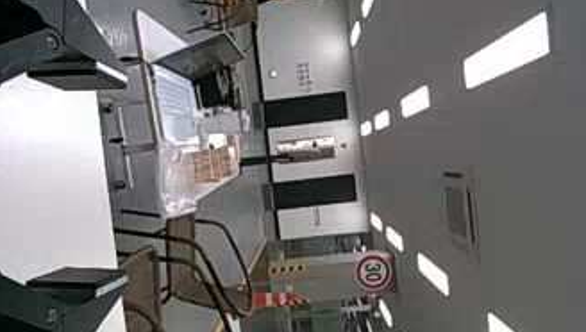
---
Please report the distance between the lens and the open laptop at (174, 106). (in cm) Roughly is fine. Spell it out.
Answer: One hundred twenty-six centimetres
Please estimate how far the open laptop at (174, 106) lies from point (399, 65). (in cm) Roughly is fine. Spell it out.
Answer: Five hundred forty-five centimetres
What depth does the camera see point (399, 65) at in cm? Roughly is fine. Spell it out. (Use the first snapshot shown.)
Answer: Six hundred twelve centimetres
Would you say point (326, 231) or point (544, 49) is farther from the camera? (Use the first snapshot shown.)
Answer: Point (326, 231)
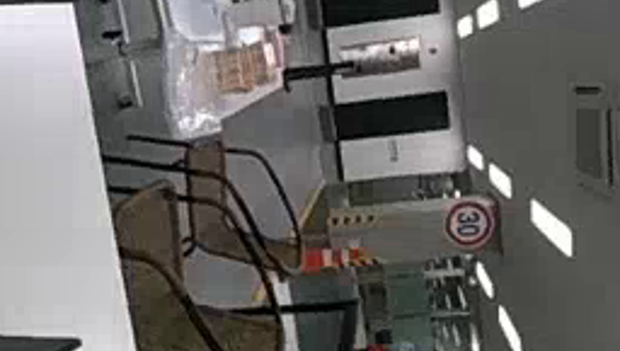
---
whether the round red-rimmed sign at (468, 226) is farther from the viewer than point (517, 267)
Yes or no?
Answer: No
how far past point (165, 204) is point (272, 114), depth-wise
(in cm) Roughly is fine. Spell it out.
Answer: Four hundred fifty-five centimetres
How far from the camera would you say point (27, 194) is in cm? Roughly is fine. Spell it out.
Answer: Forty-nine centimetres
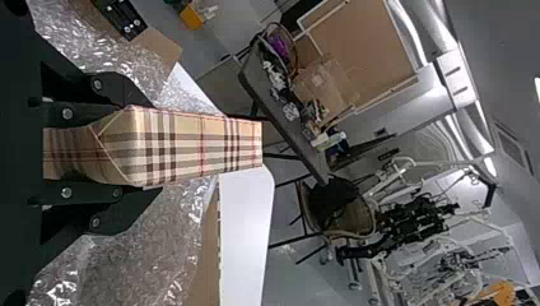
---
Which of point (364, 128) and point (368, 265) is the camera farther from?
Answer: Point (364, 128)
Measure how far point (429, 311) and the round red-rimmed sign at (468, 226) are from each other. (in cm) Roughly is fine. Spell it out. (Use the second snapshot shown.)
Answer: Six hundred ninety-nine centimetres
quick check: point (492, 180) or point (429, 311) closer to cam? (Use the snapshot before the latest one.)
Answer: Point (492, 180)
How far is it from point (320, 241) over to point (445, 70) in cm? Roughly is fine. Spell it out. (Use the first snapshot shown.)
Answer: Six hundred eighteen centimetres
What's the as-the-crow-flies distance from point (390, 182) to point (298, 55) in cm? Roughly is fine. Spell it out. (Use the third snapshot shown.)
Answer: One hundred ninety-six centimetres
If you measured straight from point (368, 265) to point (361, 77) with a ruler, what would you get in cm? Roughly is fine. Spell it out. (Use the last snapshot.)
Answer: Two hundred fifty-three centimetres
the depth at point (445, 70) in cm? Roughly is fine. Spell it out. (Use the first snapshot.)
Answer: Four hundred twenty-six centimetres
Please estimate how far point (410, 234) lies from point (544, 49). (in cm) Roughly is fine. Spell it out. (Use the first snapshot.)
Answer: Four hundred forty-one centimetres
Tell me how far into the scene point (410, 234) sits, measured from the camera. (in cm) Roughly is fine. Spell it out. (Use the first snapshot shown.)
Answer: Six hundred forty-four centimetres
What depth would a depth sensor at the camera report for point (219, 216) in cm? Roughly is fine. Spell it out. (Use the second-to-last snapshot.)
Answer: Two hundred eight centimetres
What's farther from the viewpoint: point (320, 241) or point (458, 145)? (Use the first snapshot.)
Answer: Point (320, 241)
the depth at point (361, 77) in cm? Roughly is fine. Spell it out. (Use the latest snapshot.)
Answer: Three hundred forty centimetres
